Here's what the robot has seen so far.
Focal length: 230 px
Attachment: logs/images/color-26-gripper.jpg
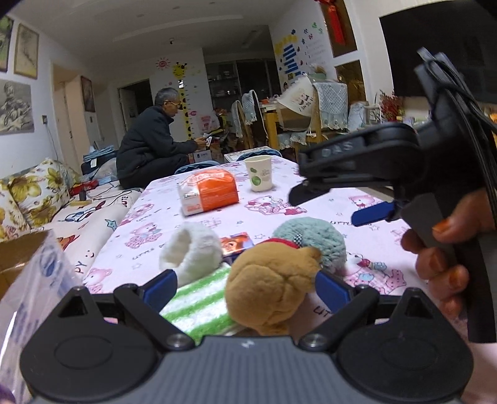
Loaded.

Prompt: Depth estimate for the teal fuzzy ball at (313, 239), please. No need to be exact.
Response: 19cm.

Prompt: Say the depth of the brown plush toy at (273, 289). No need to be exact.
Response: 13cm.

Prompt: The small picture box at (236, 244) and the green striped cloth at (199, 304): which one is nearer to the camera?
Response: The green striped cloth.

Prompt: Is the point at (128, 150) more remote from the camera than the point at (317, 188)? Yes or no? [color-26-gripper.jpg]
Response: Yes.

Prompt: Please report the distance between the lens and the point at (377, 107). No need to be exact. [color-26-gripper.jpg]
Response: 120cm.

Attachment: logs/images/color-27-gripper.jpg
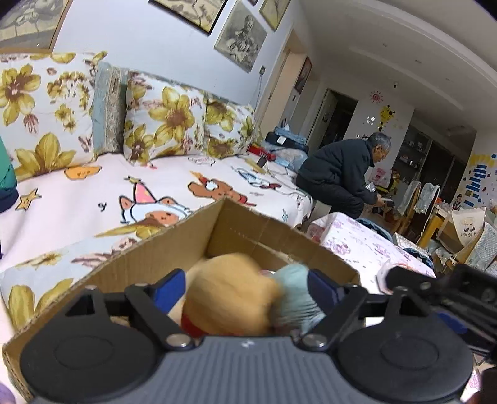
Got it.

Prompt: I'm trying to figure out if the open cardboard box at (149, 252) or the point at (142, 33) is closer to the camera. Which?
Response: The open cardboard box at (149, 252).

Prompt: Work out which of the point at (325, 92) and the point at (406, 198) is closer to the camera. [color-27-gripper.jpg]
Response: The point at (406, 198).

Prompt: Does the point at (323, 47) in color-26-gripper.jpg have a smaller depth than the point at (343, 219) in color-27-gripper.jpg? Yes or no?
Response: No.

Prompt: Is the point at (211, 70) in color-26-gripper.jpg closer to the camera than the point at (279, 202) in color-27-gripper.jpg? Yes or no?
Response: No.

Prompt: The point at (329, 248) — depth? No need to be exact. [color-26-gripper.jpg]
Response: 19cm.

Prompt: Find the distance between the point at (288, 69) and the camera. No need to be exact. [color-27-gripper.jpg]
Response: 223cm.

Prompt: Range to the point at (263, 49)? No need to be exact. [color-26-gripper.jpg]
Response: 339cm.

